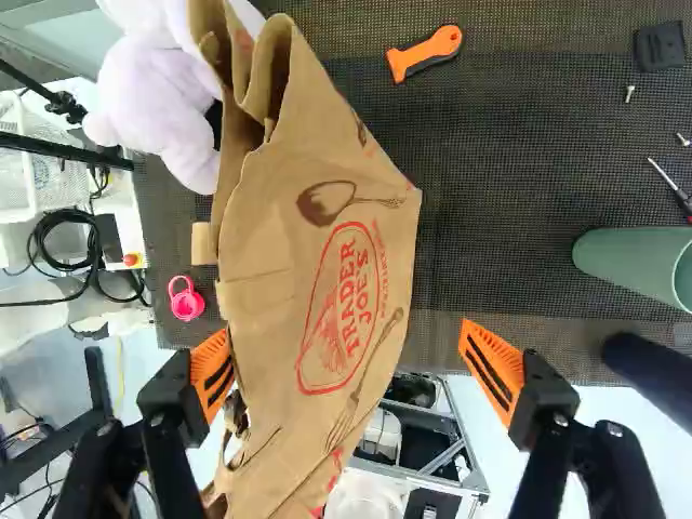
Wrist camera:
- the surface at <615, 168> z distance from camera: 37.1 cm
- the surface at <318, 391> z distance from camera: 25.5 cm
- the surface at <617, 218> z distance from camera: 38.3 cm
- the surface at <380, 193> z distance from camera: 26.2 cm
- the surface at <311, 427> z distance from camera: 24.7 cm
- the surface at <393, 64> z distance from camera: 37.7 cm
